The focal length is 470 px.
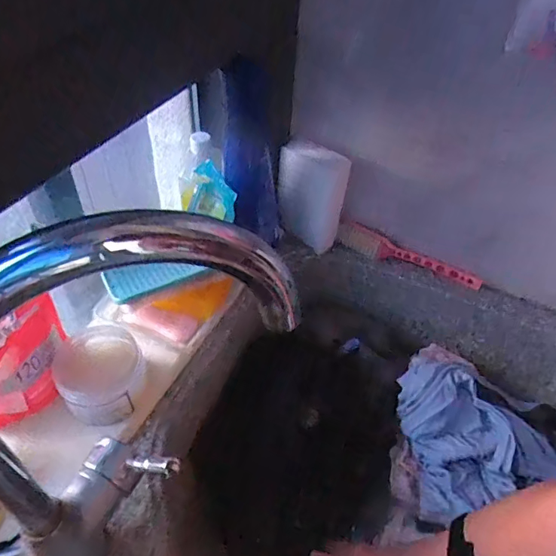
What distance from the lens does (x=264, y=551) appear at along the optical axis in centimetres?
54.9

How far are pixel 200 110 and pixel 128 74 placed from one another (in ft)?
0.548

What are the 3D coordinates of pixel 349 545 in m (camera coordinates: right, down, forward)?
(0.083, 0.312, 0.549)

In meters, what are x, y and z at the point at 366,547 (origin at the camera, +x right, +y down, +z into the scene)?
(0.103, 0.313, 0.548)

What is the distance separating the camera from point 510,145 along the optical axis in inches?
19.53

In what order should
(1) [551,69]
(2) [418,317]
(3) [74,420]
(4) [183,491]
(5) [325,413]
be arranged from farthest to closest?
(2) [418,317] → (5) [325,413] → (4) [183,491] → (3) [74,420] → (1) [551,69]

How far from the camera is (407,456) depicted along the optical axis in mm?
605

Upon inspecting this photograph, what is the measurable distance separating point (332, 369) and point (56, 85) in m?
0.589

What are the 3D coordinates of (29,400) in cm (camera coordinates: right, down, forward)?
(-24.6, 12.1, 46.6)

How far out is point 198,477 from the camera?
0.581 m

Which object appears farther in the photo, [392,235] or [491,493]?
[392,235]

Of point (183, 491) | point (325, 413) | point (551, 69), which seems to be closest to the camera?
point (551, 69)

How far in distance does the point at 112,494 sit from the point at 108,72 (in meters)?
0.593

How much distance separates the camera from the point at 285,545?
1.817 feet

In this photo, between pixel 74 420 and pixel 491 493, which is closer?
pixel 74 420

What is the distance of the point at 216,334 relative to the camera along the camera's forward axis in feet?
2.114

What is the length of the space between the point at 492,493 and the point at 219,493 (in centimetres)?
33.2

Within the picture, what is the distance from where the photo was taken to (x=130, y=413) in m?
0.470

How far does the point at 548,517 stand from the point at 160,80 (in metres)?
0.700

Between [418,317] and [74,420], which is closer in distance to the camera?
[74,420]

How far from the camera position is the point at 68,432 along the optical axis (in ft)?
1.530

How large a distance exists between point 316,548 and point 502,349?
0.369m

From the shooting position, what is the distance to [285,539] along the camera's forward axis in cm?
55.9
